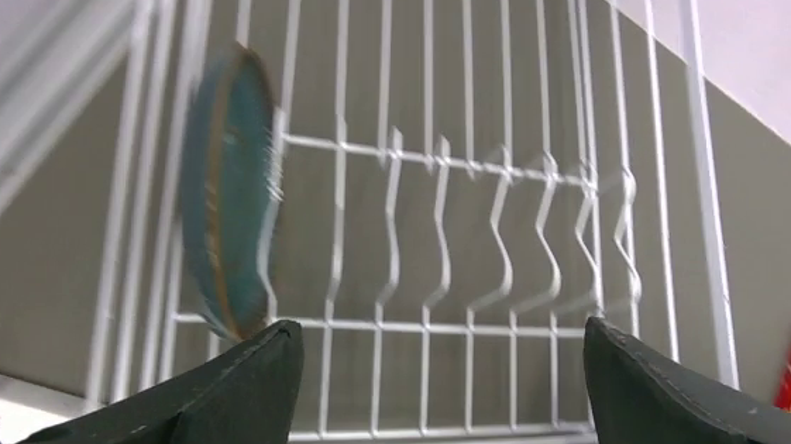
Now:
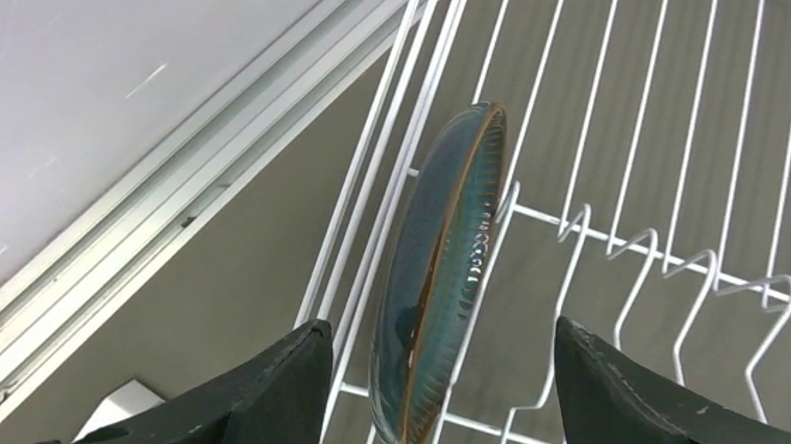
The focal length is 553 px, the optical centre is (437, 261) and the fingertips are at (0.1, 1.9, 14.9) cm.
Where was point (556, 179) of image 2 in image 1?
[325, 107]
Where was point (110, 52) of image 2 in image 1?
out of view
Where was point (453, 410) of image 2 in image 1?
[287, 314]
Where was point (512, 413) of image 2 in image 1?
[332, 304]
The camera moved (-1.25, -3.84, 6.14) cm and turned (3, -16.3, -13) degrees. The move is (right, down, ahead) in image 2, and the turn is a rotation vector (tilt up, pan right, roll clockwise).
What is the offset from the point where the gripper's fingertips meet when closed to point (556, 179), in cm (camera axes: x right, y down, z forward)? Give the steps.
In image 1: (325, 107)
Lens distortion: small
With the camera's turn undone = (325, 107) rotated by (-3, 16.3, 13) degrees = (516, 136)
Shift in y = 136 - 179 = -43 px
Pixels from centre = 136 - 261 = -125 px
Depth = (focal length × move down - pixels from centre × move ahead) / shift = (553 × (-3.84) - (-125) × 6.14) / (-43) = (-2123.52 - (-767.5)) / (-43) = -1356.02 / (-43) = 31.5 cm
Right of the camera = (x - centre x) × depth / focal length = (556 - 437) × 31.5 / 553 = 6.8 cm
Down from the camera = (y - centre y) × depth / focal length = (179 - 261) × 31.5 / 553 = -4.7 cm
From the fingertips = (right, down, depth) - fingertips = (6.8, -4.7, 31.5) - (0.1, 1.9, 14.9) = (6.7, -6.6, 16.6) cm
If I closed now, would that point be between the fingertips? no
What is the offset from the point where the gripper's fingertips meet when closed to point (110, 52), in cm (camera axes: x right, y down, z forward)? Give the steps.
In image 1: out of view, so can't triangulate
Depth ≈ 24.7 cm
Right of the camera ≈ -14.8 cm
Down from the camera ≈ -9.5 cm
From the fingertips = (right, down, depth) - fingertips = (-14.8, -9.5, 24.7) - (0.1, 1.9, 14.9) = (-14.9, -11.4, 9.8) cm
If I closed now, would that point be between the fingertips? no
